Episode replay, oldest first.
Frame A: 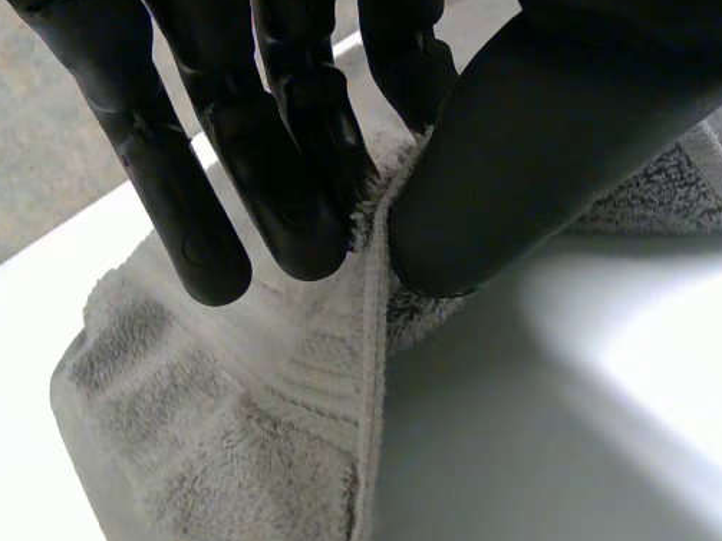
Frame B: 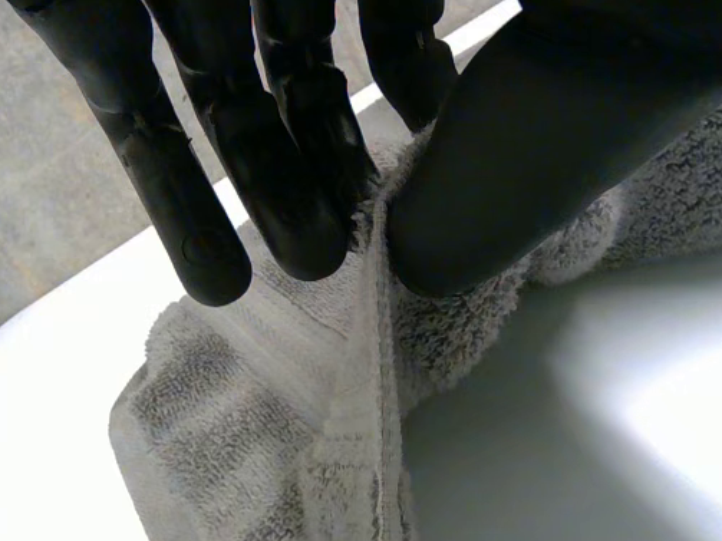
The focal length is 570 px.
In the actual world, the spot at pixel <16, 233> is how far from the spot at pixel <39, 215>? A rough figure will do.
0.03 meters

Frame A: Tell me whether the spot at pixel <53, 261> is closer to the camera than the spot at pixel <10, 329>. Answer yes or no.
no

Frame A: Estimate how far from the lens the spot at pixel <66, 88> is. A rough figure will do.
0.63 meters

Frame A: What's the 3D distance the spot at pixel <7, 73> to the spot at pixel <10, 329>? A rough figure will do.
0.28 meters

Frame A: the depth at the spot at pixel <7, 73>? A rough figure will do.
0.61 meters

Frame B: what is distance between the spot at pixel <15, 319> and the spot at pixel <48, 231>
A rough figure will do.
0.11 meters

